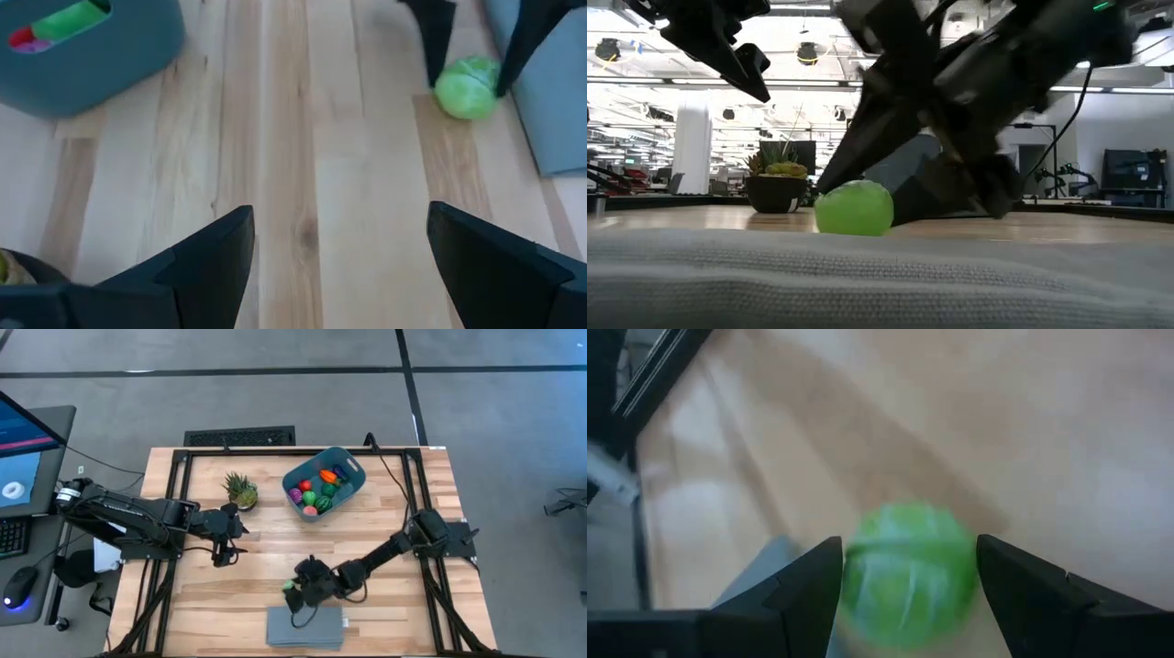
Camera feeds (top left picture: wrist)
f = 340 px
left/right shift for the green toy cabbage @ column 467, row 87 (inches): 4 right
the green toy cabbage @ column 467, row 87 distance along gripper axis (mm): 170
